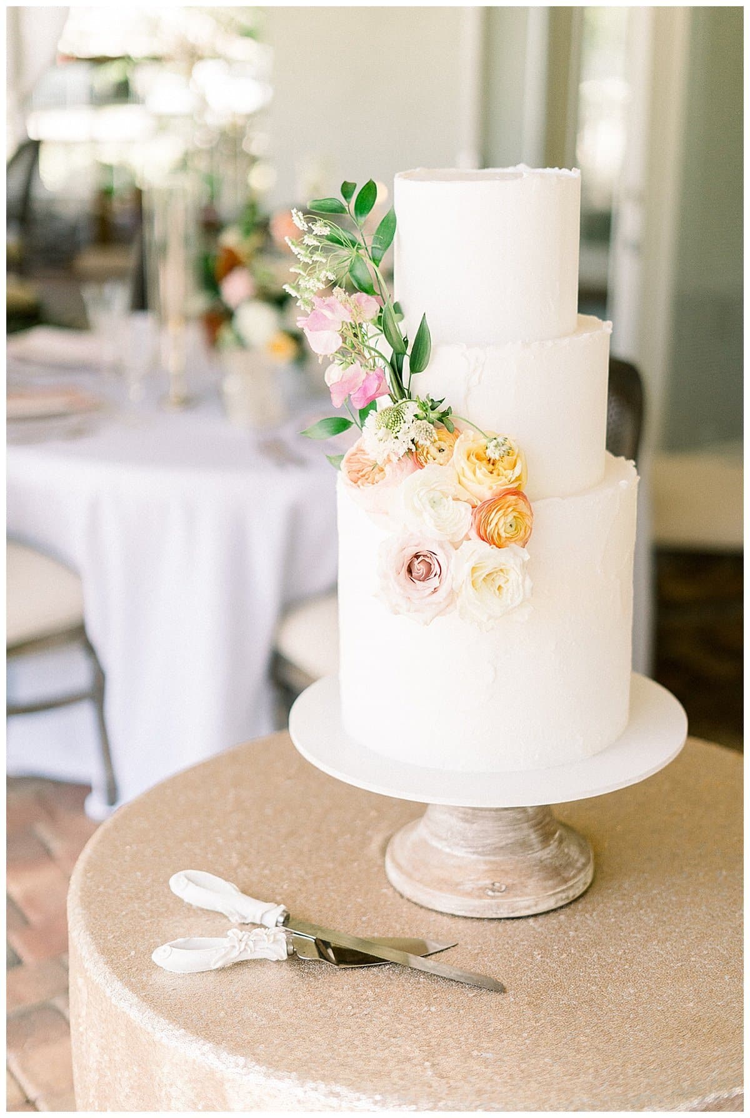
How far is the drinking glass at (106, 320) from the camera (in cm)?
280.5
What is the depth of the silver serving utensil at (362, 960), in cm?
111.3
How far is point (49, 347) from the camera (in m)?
3.318
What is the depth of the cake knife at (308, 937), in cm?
115.0
